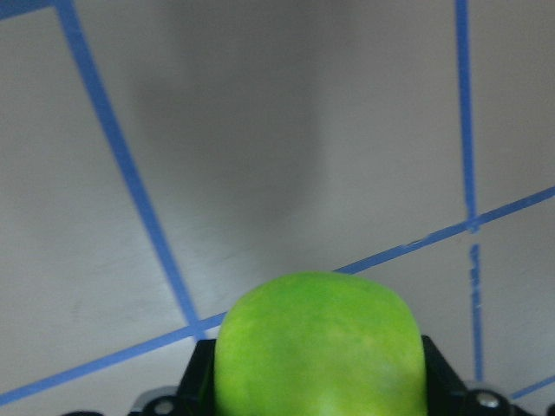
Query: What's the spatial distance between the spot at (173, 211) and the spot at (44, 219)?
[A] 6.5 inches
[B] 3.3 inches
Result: [B] 3.3 inches
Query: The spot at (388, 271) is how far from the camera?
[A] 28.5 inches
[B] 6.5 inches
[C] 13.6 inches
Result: [C] 13.6 inches
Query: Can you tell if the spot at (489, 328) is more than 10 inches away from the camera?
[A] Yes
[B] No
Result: [A] Yes
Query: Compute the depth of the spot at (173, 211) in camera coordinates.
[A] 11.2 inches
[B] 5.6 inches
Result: [A] 11.2 inches
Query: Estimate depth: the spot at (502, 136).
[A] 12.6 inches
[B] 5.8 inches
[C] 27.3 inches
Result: [A] 12.6 inches
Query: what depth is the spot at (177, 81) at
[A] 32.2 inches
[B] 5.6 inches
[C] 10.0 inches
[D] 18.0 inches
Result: [C] 10.0 inches
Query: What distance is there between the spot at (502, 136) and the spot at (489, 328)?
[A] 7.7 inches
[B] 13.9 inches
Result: [A] 7.7 inches
